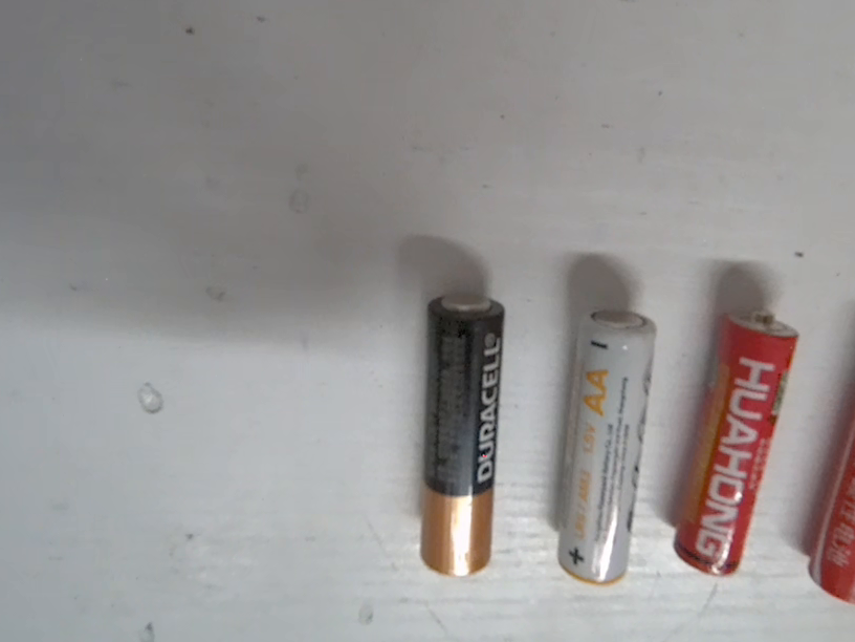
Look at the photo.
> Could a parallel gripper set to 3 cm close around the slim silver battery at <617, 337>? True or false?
True.
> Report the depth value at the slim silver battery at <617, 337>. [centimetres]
Roughly 12 cm.
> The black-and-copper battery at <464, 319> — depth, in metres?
Close to 0.12 m.
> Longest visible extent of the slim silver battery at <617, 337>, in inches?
I'd put the slim silver battery at <617, 337> at 2 in.
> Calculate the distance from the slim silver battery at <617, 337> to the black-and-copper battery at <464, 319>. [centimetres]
It comes to 3 cm.
